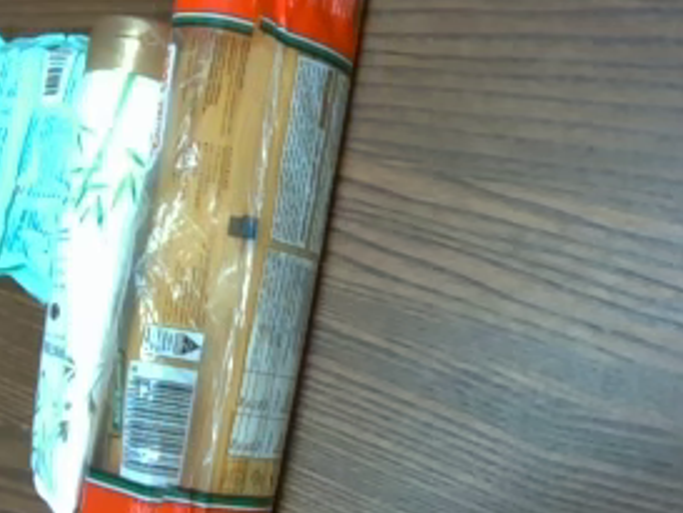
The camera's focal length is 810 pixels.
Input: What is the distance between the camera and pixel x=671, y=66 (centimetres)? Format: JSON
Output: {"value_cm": 31.6}
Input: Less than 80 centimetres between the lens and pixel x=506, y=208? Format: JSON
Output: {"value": true}
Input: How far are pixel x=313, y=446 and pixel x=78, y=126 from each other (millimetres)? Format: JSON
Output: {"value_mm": 167}
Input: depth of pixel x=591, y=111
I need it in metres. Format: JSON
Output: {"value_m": 0.322}
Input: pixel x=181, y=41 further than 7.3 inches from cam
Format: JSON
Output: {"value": true}
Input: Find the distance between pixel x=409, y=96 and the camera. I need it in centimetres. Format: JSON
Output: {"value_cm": 34.7}
